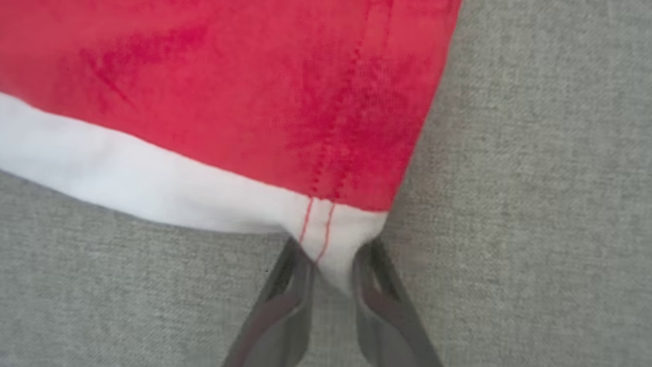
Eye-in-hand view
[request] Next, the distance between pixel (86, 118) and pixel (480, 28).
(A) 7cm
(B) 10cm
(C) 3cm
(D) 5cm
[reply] (B)
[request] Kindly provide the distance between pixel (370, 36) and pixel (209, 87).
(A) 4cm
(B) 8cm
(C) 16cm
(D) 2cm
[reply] (A)
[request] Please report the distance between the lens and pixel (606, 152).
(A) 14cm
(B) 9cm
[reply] (B)
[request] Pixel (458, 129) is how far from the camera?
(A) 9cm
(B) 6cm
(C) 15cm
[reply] (A)
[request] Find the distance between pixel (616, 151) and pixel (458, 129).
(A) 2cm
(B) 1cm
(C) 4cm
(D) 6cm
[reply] (C)
